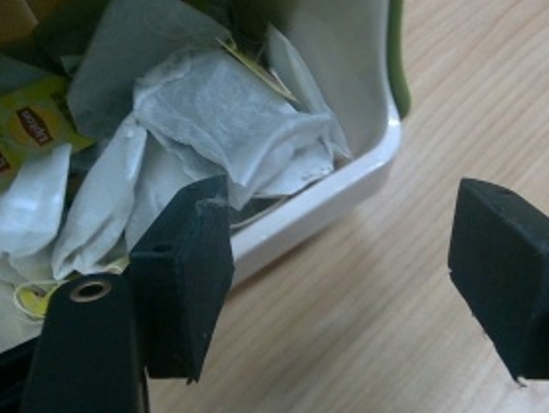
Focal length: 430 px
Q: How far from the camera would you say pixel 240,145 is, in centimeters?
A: approx. 12.0cm
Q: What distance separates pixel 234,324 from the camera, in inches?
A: approx. 6.8in
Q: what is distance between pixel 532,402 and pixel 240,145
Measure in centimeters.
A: approx. 13.4cm
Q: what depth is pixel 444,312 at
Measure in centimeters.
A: approx. 16.5cm
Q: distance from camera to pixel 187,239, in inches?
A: approx. 3.0in
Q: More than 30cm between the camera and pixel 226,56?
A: no
